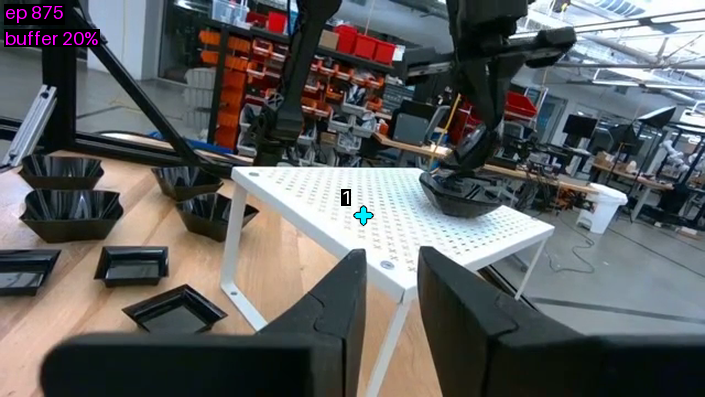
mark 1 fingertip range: 20.5 centimeters
